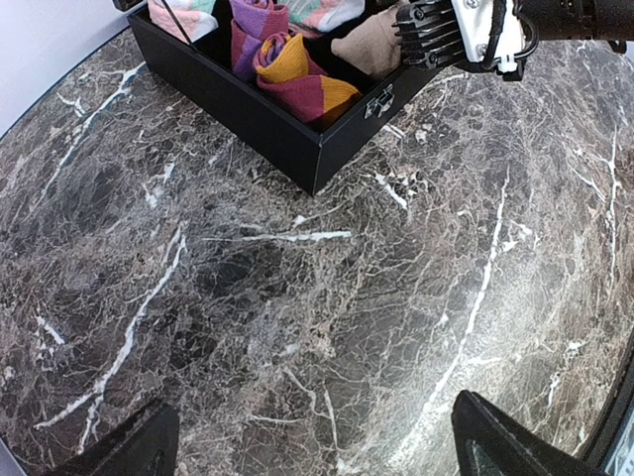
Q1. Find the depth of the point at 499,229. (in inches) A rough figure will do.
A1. 11

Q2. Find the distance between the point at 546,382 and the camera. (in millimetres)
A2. 235

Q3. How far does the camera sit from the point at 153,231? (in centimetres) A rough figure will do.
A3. 26

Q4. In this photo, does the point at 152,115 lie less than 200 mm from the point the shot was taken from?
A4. No.

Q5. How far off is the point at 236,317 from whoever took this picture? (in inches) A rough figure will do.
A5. 10

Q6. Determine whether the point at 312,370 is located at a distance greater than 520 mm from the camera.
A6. No.

